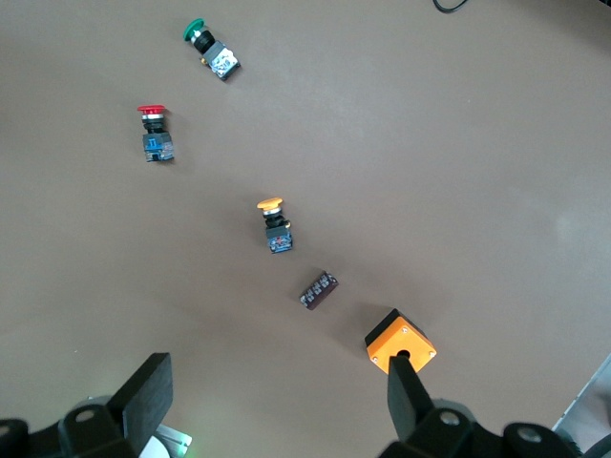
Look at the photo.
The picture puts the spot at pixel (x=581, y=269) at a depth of 600 mm.
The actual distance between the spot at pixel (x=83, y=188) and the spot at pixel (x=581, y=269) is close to 812 mm.
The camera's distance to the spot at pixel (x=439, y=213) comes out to 582 mm.
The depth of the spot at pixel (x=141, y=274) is 604 mm.
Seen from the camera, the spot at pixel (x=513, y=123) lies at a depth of 553 mm.
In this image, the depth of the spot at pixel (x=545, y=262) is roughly 598 mm.
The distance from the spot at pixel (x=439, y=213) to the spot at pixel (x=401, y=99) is 184 mm.
